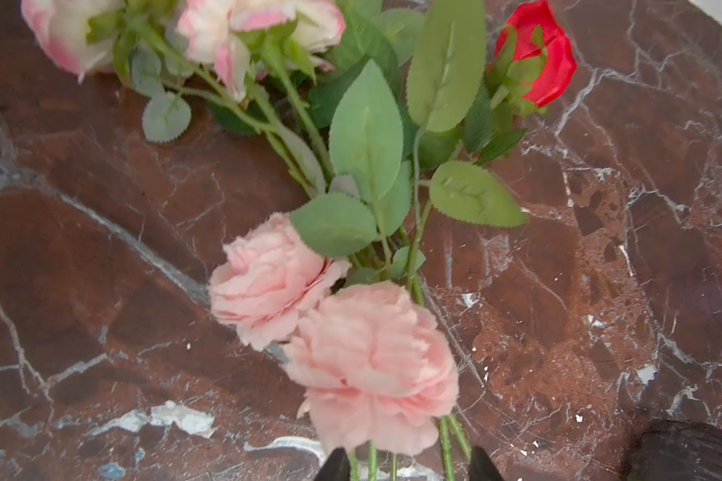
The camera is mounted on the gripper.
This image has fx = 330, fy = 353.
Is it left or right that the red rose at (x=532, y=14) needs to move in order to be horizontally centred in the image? left
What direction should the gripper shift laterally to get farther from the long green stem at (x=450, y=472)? left
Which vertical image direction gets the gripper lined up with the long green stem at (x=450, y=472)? down
